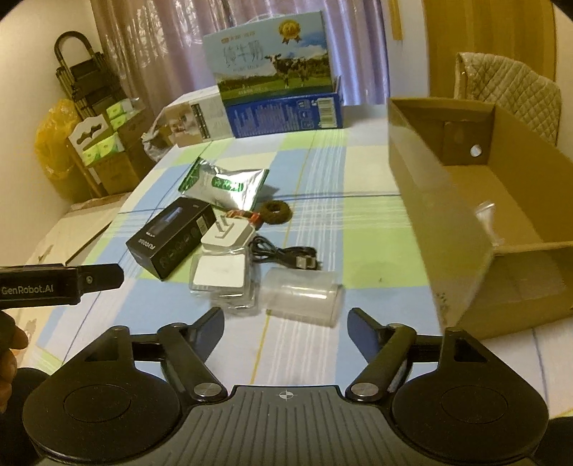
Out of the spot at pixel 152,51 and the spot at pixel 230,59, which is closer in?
spot at pixel 230,59
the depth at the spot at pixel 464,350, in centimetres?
7.1
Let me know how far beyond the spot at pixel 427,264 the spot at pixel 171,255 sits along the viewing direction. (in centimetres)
7.7
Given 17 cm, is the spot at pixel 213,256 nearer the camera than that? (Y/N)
N
